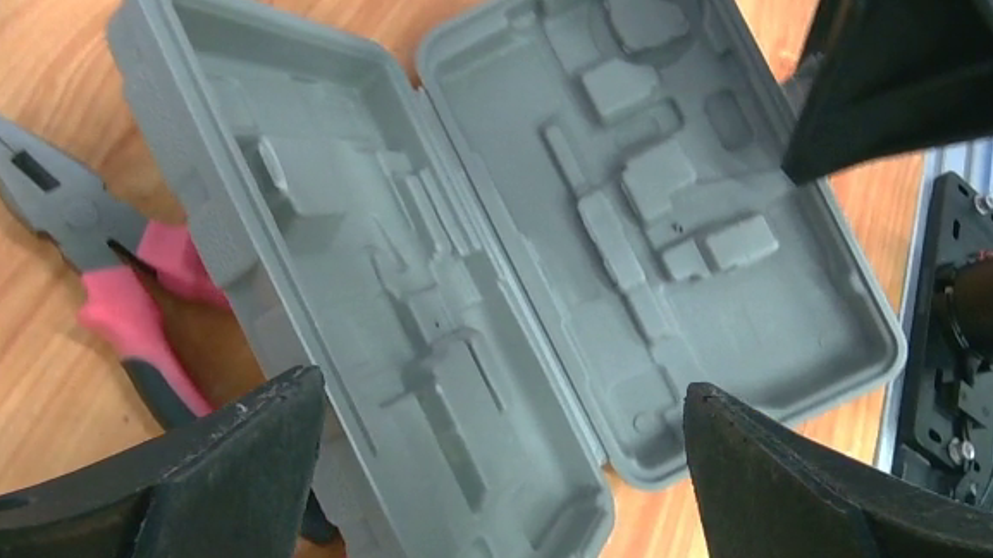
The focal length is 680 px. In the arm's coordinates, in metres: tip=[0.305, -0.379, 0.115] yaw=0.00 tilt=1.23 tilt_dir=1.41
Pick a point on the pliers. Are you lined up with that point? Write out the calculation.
Pliers: at (107, 274)
Going straight down, the gripper lands at: (422, 422)
Error right in the picture ≈ -0.092 m
Error up in the picture ≈ 0.038 m
Picture right, in the arm's axes = (cos(yaw), sin(yaw)) = (cos(0.00), sin(0.00)) = (1.000, 0.000)
Picture up, in the arm's axes = (-sin(yaw), cos(yaw)) = (0.000, 1.000)
Move = error right × picture right + error up × picture up = -0.092 × (1.000, 0.000) + 0.038 × (0.000, 1.000) = (-0.092, 0.038) m
Target = tip + move = (0.305, -0.379) + (-0.092, 0.038) = (0.213, -0.341) m
Distance to move = √((-0.092)² + 0.038²) = 0.100 m
Lined up (within 0.02 m)? 0.100 ≥ 0.02, so no
